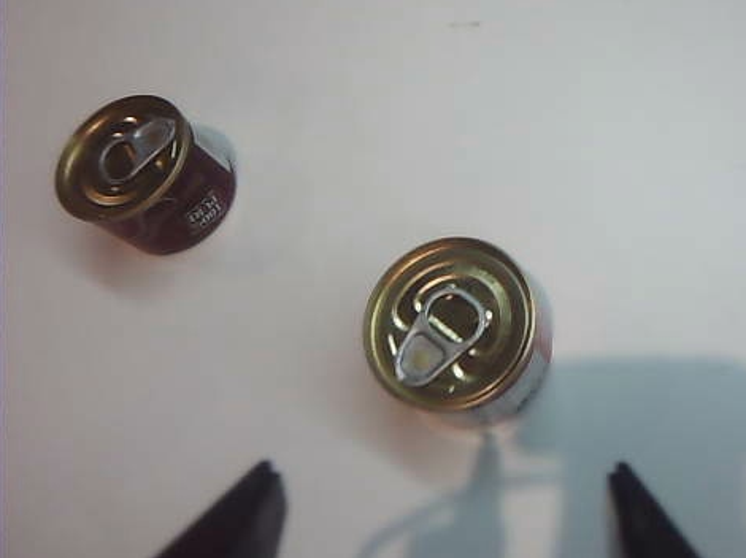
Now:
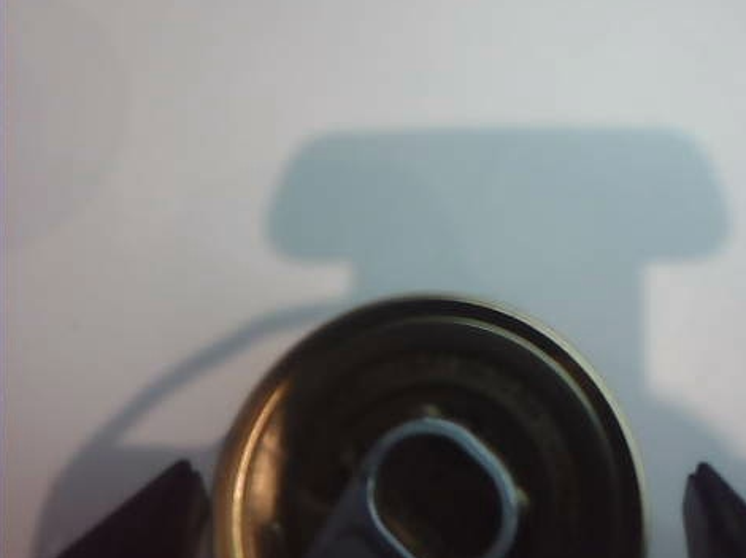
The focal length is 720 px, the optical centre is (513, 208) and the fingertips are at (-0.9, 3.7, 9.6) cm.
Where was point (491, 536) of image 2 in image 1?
[475, 329]
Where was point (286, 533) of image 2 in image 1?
[394, 342]
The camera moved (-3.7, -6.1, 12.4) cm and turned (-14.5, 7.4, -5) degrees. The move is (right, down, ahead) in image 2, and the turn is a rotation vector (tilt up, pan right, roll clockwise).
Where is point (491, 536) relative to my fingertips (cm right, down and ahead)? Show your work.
Match in image 1: (475, 329)
Lens distortion: small
Without the rotation = (475, 329) rotated by (14.5, -7.4, 5) degrees = (378, 138)
Disparity in y = 138 − 536 = -398 px
Pixels from centre = 138 − 208 = -70 px
Depth = (focal length × move down − pixels from centre × move ahead) / disparity = (720 × (-6.1) − (-70) × 12.4) / (-398) = (-4392 − (-868)) / (-398) = -3524 / (-398) = 8.9 cm
Right of the camera = (x − centre x) × depth / focal length = (491 − 513) × 8.9 / 720 = -0.3 cm
Down from the camera = (y − centre y) × depth / focal length = (536 − 208) × 8.9 / 720 = 4.1 cm
From the fingertips = (right, down, depth) − fingertips = (-0.3, 4.1, 8.9) − (-0.9, 3.7, 9.6) = (0.6, 0.4, -0.7) cm
Between the fingers? yes
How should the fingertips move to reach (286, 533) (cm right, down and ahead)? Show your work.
Match in image 1: (394, 342)
Lens distortion: small
Without the rotation = (394, 342) rotated by (14.5, -7.4, 5) degrees = (294, 144)
Disparity in y = 144 − 533 = -389 px
Pixels from centre = 144 − 208 = -64 px
Depth = (focal length × move down − pixels from centre × move ahead) / disparity = (720 × (-6.1) − (-64) × 12.4) / (-389) = (-4392 − (-793.6)) / (-389) = -3598.4 / (-389) = 9.3 cm
Right of the camera = (x − centre x) × depth / focal length = (286 − 513) × 9.3 / 720 = -2.9 cm
Down from the camera = (y − centre y) × depth / focal length = (533 − 208) × 9.3 / 720 = 4.2 cm
From the fingertips = (right, down, depth) − fingertips = (-2.9, 4.2, 9.3) − (-0.9, 3.7, 9.6) = (-2.0, 0.5, -0.3) cm
Between the fingers? yes
